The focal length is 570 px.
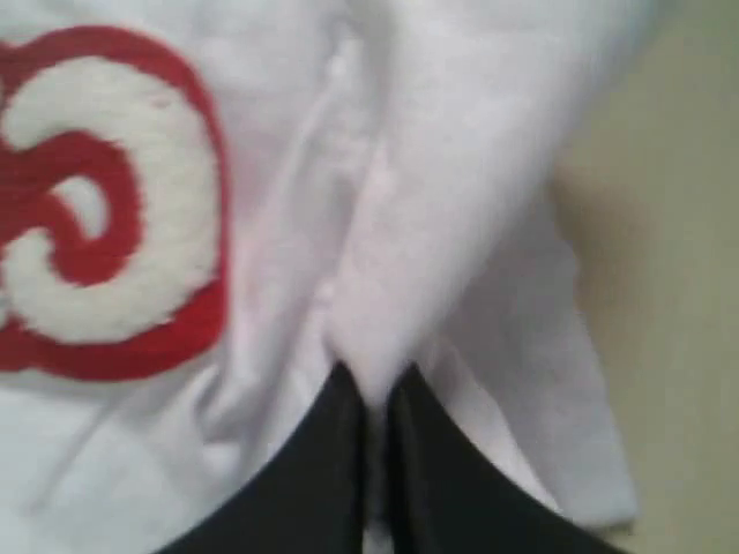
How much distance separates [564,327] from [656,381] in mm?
29

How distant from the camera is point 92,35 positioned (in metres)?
0.15

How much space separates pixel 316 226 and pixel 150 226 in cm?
4.4

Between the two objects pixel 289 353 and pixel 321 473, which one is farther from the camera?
pixel 289 353

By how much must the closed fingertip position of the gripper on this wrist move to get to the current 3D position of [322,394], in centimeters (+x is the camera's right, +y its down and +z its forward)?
(-1.0, -0.6, -1.9)

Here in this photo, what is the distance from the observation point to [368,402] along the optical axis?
0.10 m

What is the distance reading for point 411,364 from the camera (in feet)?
0.39

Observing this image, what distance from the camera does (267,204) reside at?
153 mm

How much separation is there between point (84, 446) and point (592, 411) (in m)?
0.14

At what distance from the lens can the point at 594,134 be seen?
0.16m

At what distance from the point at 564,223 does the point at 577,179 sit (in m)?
0.01

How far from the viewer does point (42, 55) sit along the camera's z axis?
0.15 metres

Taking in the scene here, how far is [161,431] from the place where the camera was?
14.8 centimetres

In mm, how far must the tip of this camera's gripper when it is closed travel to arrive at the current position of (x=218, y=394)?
49

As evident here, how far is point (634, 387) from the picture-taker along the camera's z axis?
0.516 feet

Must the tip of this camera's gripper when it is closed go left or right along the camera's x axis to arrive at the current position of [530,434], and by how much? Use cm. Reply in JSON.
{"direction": "right", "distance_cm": 4.2}

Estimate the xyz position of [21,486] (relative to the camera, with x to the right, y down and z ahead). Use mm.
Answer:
(-88, 60, 146)

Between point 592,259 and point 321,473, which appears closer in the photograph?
point 321,473

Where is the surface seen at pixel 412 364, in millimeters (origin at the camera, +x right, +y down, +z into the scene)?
(9, 23, 117)

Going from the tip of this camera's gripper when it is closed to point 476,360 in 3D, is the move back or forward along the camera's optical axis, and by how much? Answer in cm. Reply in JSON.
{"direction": "forward", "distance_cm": 3.3}

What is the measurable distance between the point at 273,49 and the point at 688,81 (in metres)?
0.12

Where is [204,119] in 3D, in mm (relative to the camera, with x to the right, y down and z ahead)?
(-44, -36, 154)

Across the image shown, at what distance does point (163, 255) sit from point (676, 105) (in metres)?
0.15

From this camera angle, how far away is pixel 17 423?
0.483ft

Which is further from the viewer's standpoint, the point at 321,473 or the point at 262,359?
the point at 262,359
